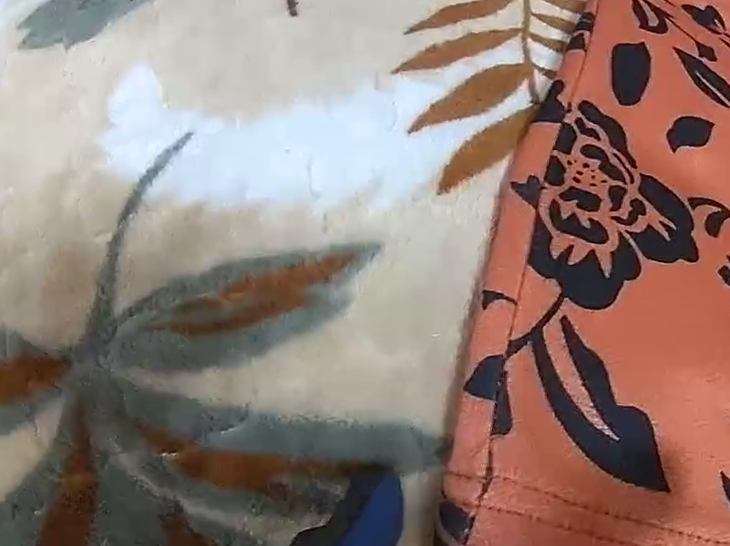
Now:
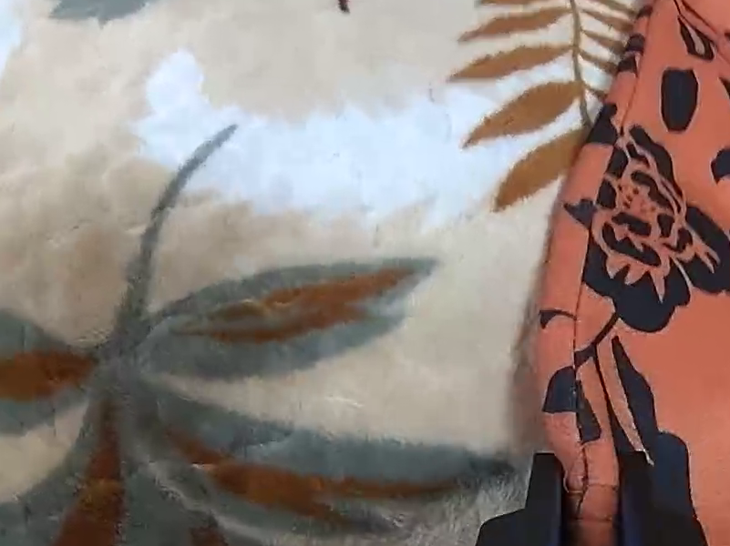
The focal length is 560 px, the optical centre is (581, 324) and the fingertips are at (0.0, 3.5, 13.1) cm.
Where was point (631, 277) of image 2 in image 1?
[574, 257]
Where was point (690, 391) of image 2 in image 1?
[649, 363]
